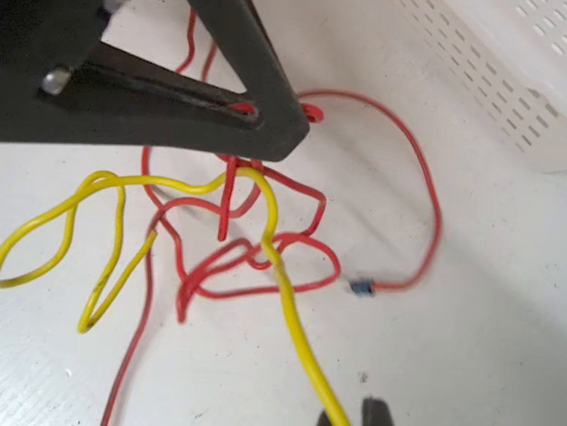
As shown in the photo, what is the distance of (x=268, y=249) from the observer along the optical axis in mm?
211

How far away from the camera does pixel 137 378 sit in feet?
0.774

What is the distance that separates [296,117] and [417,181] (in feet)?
0.450

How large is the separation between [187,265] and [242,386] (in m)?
0.058

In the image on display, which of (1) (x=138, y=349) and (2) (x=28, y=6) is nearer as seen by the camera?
(2) (x=28, y=6)

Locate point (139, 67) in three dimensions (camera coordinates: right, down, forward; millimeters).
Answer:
(-39, -38, 138)

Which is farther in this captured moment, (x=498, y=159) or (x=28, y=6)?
(x=498, y=159)

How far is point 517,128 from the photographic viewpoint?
22.4 centimetres

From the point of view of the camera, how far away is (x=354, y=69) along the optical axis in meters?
0.275

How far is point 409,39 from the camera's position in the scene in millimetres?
280

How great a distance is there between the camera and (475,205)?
25.1 centimetres

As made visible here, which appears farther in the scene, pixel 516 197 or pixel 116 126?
pixel 516 197

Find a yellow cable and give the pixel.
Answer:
[306, 335]

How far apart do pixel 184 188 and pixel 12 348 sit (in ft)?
0.316

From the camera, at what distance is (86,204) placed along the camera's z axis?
0.258 meters

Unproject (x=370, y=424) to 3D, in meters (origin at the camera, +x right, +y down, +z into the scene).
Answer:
(0.016, 0.033, 0.087)

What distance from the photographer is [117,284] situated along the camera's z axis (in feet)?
0.810
